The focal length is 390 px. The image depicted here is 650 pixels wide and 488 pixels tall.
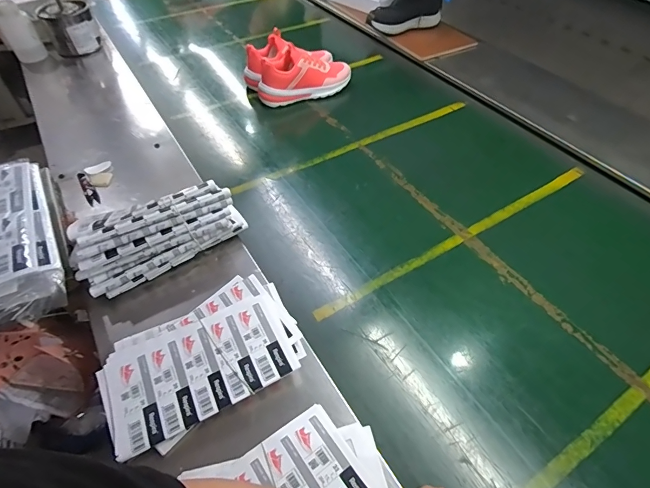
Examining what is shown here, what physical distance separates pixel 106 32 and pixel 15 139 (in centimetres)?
128.3

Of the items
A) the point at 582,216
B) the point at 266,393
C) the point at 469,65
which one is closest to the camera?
the point at 266,393

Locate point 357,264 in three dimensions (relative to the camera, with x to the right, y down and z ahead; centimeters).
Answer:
(5.9, 3.8, 70.4)

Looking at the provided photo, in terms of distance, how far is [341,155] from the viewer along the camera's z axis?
2.979 feet

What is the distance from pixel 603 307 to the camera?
2.223ft

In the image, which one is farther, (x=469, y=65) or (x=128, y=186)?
(x=469, y=65)

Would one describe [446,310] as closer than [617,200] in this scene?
Yes

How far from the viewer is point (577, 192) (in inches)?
32.35

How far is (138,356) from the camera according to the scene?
21.24 inches

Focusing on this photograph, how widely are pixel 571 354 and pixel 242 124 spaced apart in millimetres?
866

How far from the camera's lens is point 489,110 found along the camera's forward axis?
3.358 feet

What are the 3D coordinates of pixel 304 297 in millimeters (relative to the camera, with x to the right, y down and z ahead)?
(-35, 91, 651)

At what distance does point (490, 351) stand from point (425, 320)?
0.349ft

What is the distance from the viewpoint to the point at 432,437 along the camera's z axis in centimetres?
51.5

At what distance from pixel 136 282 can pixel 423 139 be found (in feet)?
2.342

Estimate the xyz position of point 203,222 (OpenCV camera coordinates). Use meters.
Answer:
(-0.201, -0.035, 0.639)

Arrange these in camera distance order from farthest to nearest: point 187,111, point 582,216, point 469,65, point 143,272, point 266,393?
1. point 469,65
2. point 187,111
3. point 582,216
4. point 143,272
5. point 266,393

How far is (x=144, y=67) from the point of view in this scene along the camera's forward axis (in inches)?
47.28

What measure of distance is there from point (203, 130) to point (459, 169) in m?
0.632

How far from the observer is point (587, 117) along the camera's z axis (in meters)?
0.966

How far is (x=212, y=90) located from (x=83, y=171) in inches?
18.11

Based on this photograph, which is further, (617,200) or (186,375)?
(617,200)

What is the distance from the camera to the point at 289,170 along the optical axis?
87.1cm
